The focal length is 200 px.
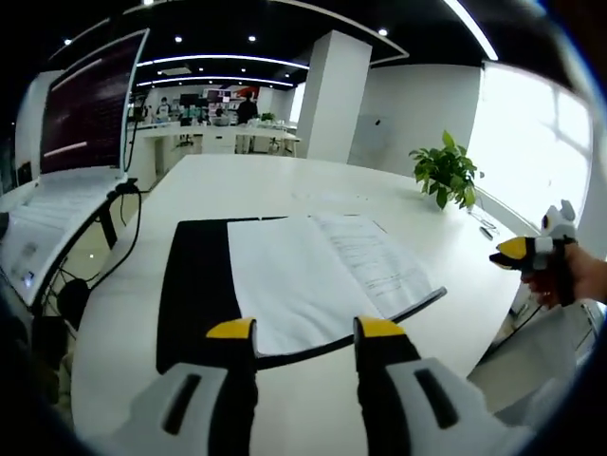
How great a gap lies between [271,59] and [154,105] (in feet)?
11.825

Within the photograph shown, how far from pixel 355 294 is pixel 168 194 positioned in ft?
1.774

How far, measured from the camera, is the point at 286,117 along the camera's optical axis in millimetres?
6079

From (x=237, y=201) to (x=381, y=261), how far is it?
375 millimetres

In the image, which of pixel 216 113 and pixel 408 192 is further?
pixel 216 113

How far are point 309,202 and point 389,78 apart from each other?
3.755m

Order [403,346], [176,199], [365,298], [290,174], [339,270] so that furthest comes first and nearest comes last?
[290,174] → [176,199] → [339,270] → [365,298] → [403,346]

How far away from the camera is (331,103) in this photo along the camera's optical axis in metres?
2.476

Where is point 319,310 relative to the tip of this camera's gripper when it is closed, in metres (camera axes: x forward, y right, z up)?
(0.137, 0.015, -0.052)

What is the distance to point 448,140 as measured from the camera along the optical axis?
75.5cm

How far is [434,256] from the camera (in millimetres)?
435

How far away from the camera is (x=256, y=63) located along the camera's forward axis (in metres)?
4.199

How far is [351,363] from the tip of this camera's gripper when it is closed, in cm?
13.9

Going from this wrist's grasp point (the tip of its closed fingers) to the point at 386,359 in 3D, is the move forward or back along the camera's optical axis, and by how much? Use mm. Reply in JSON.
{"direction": "back", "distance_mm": 50}

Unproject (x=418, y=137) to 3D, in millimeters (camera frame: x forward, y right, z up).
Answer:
(2367, 1653, 1327)

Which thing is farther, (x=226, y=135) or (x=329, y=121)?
(x=329, y=121)

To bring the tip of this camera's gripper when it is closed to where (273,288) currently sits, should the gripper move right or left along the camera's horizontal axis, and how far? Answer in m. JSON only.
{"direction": "left", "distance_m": 0.050}

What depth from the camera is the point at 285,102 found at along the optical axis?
583.9 cm

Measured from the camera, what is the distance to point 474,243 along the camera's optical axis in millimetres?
576

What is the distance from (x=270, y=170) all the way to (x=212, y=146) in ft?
5.397

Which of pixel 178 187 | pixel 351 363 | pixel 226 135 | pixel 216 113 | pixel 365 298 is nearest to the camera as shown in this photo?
pixel 351 363

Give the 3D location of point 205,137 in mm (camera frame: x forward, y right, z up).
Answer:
(1899, -1142, 1032)

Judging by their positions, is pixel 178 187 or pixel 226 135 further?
pixel 226 135

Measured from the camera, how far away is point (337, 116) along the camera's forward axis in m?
2.624

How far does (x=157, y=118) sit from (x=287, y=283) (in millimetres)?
5981

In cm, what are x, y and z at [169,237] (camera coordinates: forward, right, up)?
(32.1, -26.3, -1.9)

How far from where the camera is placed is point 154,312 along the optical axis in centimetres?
18.9
